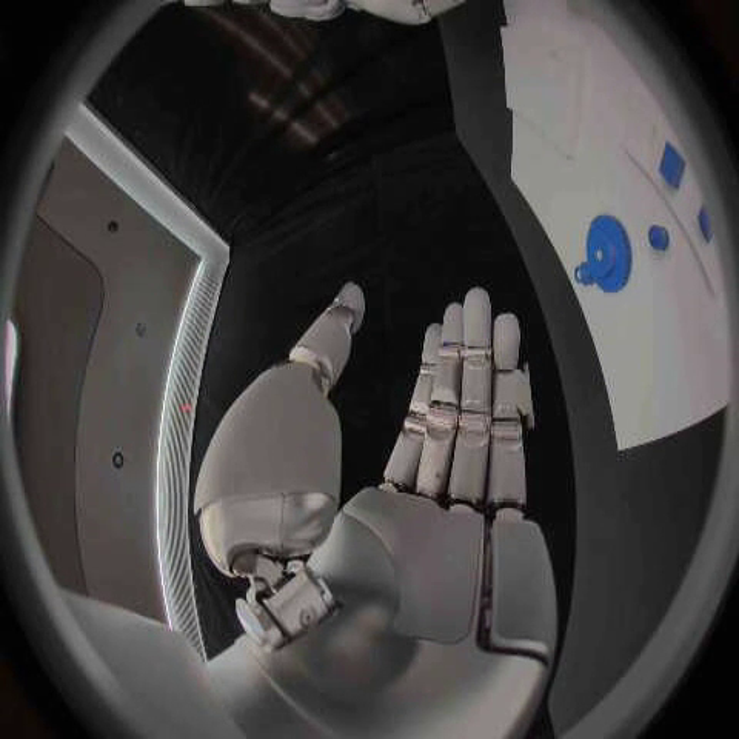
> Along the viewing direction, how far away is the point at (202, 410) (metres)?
The depth is 1.132m.
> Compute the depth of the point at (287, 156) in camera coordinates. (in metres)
That's 0.952m.
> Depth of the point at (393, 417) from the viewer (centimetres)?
I'd estimate 66.9cm.
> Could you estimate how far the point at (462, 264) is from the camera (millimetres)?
The point at (462, 264) sits about 682mm away.
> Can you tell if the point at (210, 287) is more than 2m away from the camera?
nope
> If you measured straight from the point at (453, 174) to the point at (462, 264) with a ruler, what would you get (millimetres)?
They're about 441mm apart.
